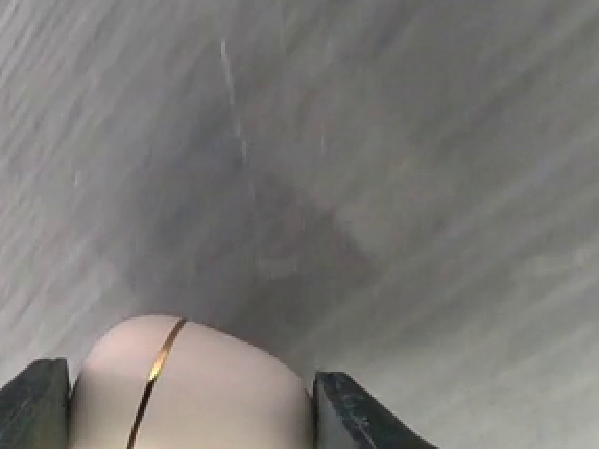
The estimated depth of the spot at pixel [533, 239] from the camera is 13.4 cm.
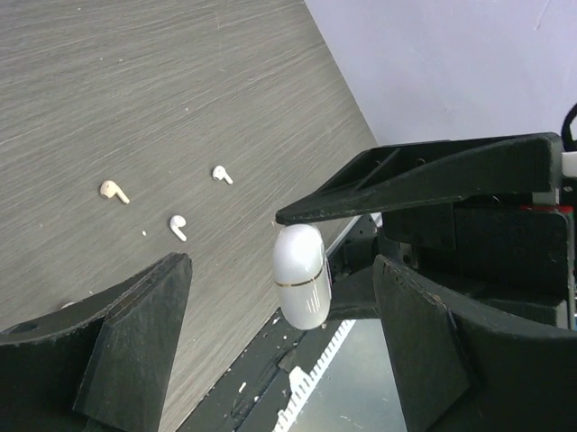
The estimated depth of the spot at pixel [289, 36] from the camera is 62.2 cm.
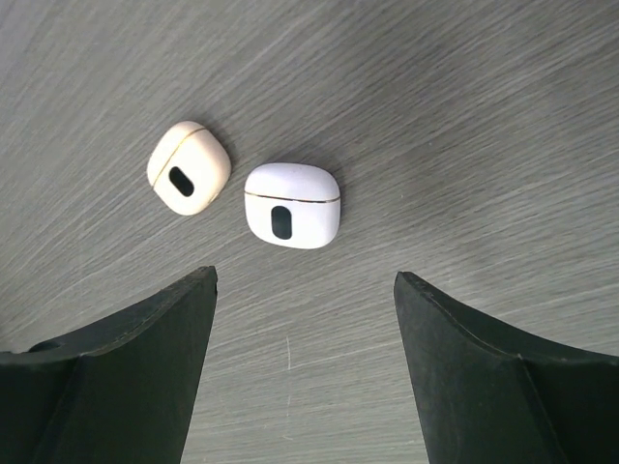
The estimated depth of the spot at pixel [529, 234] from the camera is 17.3 cm.
